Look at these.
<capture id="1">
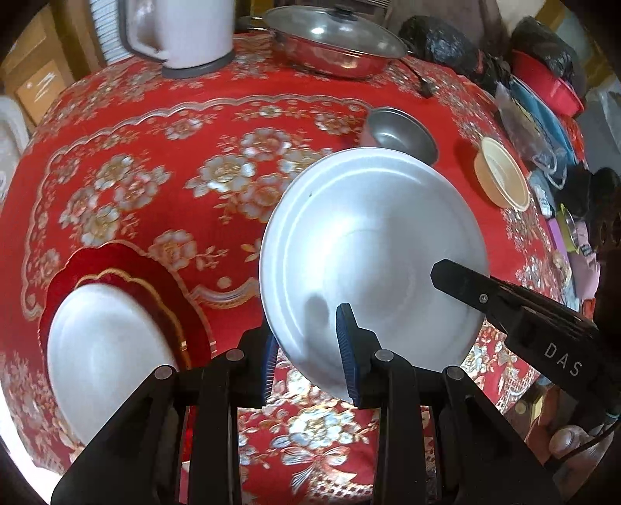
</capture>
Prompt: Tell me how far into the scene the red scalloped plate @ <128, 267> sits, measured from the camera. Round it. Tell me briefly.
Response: I'd say 16 centimeters.

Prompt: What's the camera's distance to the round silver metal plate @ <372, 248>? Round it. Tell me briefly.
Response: About 14 centimeters from the camera.

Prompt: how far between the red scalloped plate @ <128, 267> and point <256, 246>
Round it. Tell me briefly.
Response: Roughly 12 centimeters in a straight line.

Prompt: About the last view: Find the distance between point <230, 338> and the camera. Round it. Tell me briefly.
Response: It's roughly 19 centimeters from the lens.

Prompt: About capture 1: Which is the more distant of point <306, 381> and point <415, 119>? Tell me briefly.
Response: Point <415, 119> lies farther out.

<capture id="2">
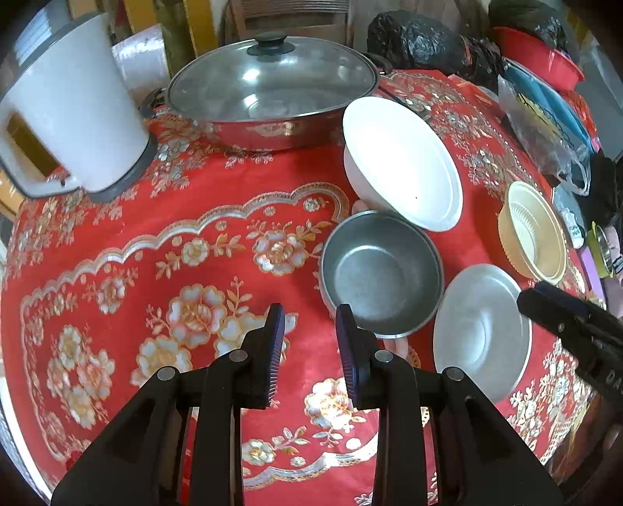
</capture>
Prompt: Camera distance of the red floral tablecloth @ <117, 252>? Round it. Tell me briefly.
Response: Estimated at 21 centimeters.

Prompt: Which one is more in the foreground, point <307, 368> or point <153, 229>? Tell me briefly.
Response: The nearer one is point <307, 368>.

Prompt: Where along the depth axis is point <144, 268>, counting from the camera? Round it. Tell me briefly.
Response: It's 21 centimeters away.

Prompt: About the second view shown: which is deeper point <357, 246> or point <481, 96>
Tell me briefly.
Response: Point <481, 96> is the more distant one.

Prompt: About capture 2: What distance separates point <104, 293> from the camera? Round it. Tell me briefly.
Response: Its depth is about 19 centimeters.

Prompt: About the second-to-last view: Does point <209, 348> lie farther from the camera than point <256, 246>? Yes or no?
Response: no

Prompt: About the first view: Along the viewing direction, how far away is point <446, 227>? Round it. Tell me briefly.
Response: Its depth is about 13 centimeters.

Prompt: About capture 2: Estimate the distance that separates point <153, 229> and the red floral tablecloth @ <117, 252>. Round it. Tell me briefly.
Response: Roughly 6 centimeters.

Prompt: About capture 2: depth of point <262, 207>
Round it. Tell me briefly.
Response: Maybe 24 centimeters.

